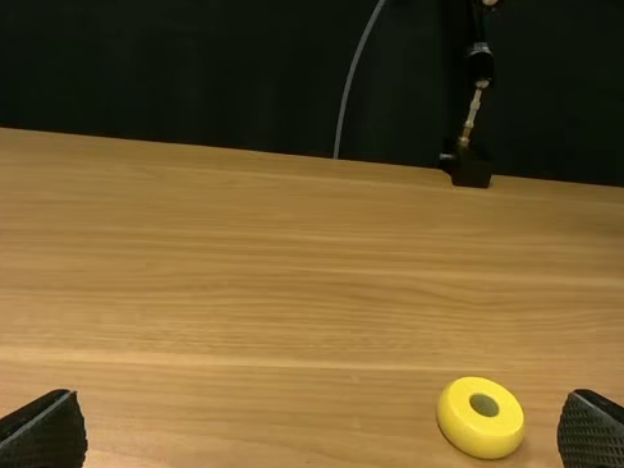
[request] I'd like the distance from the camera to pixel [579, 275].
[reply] 45.7 centimetres
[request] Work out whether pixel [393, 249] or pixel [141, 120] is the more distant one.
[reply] pixel [141, 120]
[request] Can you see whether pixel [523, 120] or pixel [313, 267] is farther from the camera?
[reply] pixel [523, 120]
